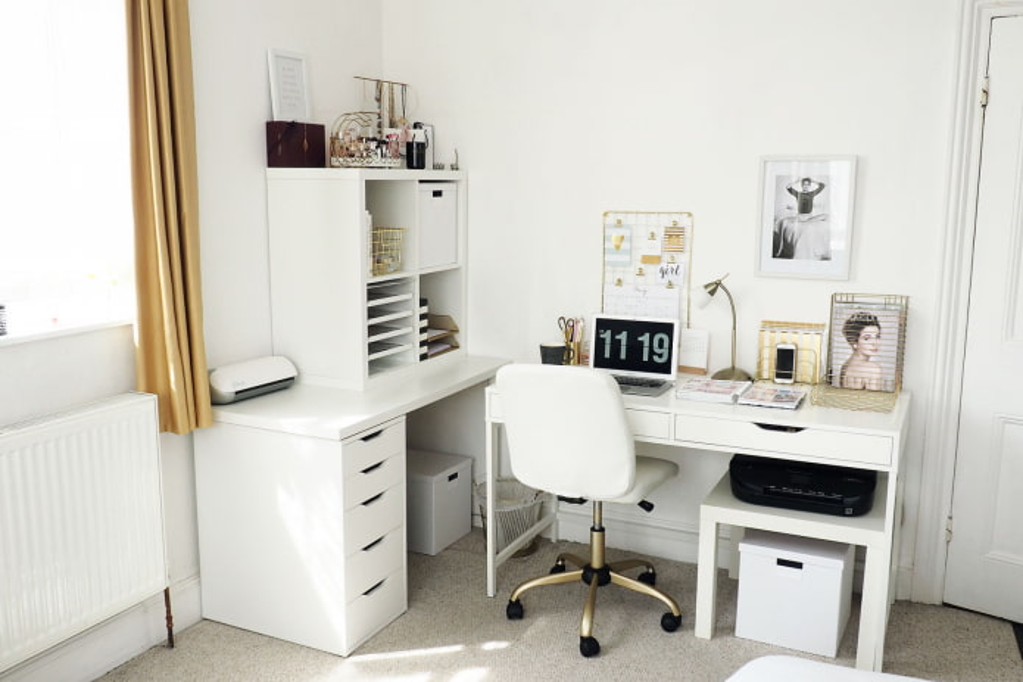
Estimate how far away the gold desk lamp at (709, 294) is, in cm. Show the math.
Edges: (712, 279), (736, 381)
Actual size ≈ 37.3 cm
Size in pixels = √((736 − 712)² + (381 − 279)²) = 105 px
Focal length ≈ 940 px
Distance = focal length × actual size ÷ size in pixels = 940 × 37.3 ÷ 105 = 333.9 cm
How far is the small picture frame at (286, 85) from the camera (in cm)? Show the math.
Edges: (286, 51), (291, 121)
Actual size ≈ 24.6 cm
Size in pixels = √((291 − 286)² + (121 − 51)²) = 70 px
Distance = focal length × actual size ÷ size in pixels = 940 × 24.6 ÷ 70 = 330.3 cm
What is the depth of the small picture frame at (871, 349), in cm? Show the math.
Edges: (866, 293), (866, 391)
Actual size ≈ 32.7 cm
Size in pixels = 391 − 293 = 98 px
Distance = focal length × actual size ÷ size in pixels = 940 × 32.7 ÷ 98 = 313.7 cm
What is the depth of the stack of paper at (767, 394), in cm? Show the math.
Edges: (742, 393), (803, 399)
Actual size ≈ 19.7 cm
Size in pixels = √((803 − 742)² + (399 − 393)²) = 61 px
Distance = focal length × actual size ÷ size in pixels = 940 × 19.7 ÷ 61 = 303.6 cm
